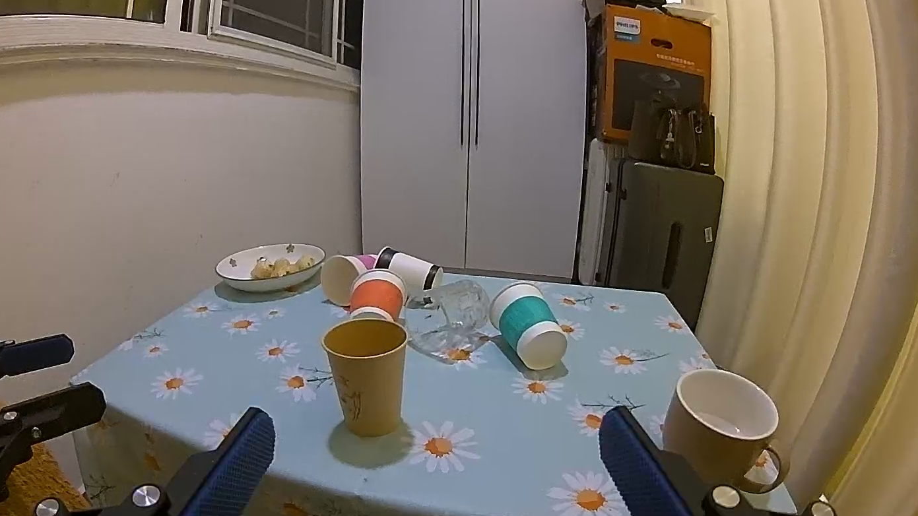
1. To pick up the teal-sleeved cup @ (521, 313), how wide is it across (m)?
approx. 0.062 meters
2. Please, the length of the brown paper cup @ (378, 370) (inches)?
approx. 4.1 inches
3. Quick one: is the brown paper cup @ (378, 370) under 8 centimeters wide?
yes
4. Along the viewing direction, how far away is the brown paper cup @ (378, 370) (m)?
approx. 0.308 meters
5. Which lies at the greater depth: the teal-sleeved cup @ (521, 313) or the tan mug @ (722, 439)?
the teal-sleeved cup
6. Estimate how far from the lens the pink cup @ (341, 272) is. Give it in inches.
approx. 22.9 inches
